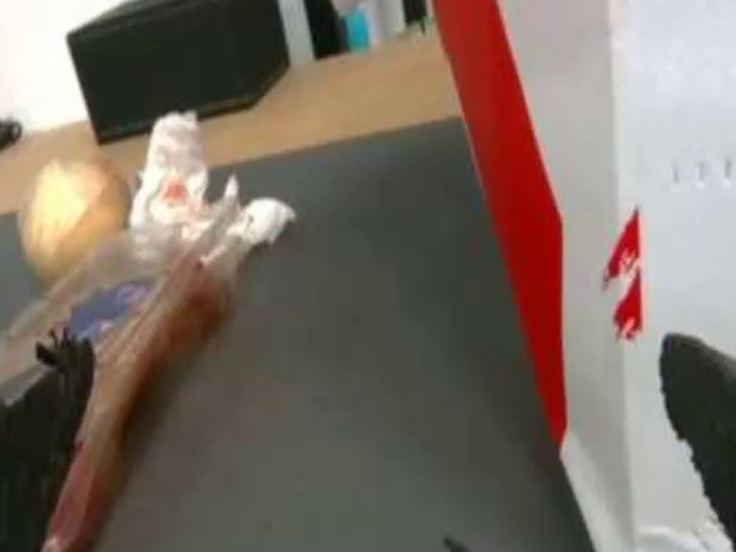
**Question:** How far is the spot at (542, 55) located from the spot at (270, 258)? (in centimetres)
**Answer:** 27.9 cm.

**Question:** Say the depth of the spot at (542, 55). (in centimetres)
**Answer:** 16.7 cm.

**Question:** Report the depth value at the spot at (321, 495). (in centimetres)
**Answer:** 26.3 cm.

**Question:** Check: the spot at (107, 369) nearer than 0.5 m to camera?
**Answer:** Yes.

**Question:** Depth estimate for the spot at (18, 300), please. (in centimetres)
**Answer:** 47.5 cm.

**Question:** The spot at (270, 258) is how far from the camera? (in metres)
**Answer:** 0.426 m.

